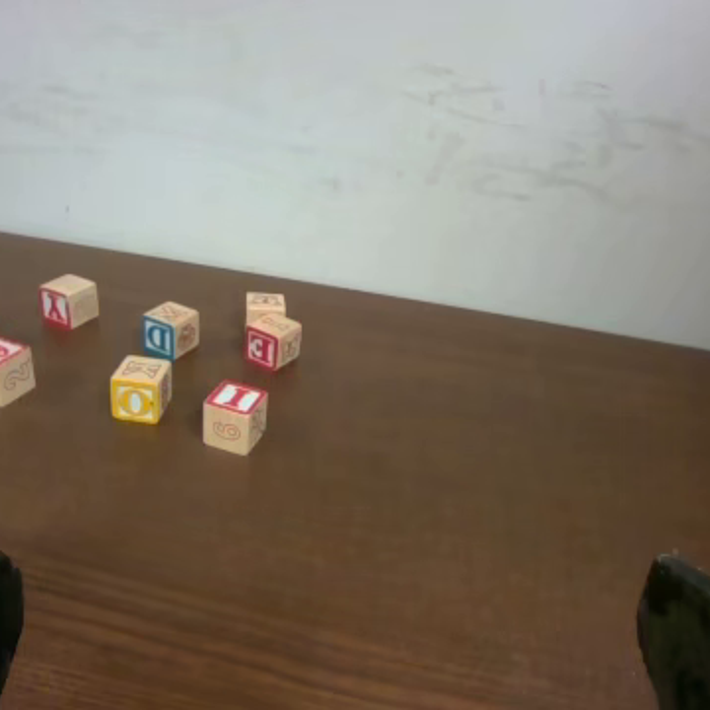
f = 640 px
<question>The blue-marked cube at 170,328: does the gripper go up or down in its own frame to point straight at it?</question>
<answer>Down.</answer>
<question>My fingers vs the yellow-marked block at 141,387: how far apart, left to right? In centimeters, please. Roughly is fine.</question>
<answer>Left: 12 cm.</answer>
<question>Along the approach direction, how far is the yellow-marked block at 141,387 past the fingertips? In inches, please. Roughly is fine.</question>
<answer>11 in.</answer>
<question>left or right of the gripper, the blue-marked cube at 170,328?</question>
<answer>Left.</answer>
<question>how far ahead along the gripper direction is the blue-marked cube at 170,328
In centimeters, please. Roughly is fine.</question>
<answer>36 cm.</answer>
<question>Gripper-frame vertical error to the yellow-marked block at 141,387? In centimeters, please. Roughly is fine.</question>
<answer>Down: 11 cm.</answer>
